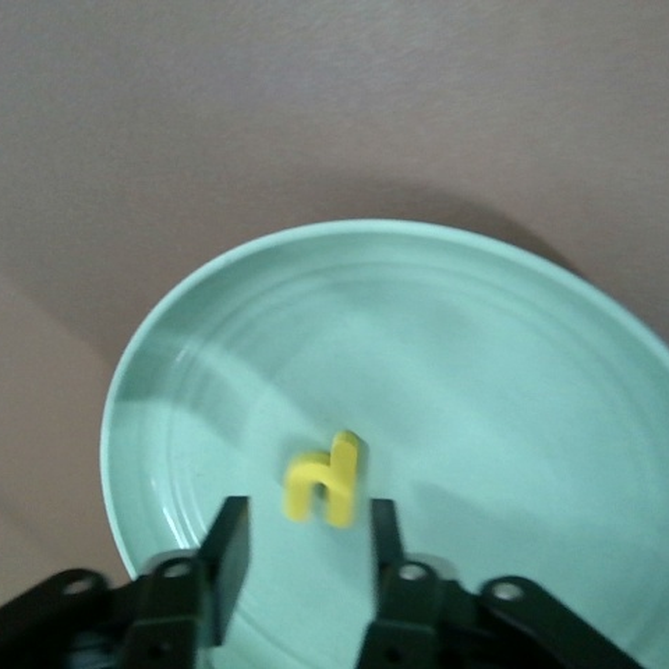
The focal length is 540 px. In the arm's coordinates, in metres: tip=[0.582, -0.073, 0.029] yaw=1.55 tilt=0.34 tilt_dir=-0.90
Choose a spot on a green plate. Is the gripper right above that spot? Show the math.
Green plate: at (549, 449)
Where the gripper would land: (320, 519)
Error right in the picture ≈ 0.069 m
Error up in the picture ≈ 0.025 m
Picture right, in the arm's axes = (cos(yaw), sin(yaw)) = (cos(1.55), sin(1.55)) = (0.021, 1.000)
Picture up, in the arm's axes = (-sin(yaw), cos(yaw)) = (-1.000, 0.021)
Move = error right * picture right + error up * picture up = 0.069 * (0.021, 1.000) + 0.025 * (-1.000, 0.021) = (-0.024, 0.070) m
Target = tip + move = (0.582, -0.073) + (-0.024, 0.070) = (0.558, -0.003) m
Distance to move = sqrt((-0.024)^2 + 0.070^2) = 0.074 m
Lined up (within 0.02 m)? 0.074 >= 0.02, so no
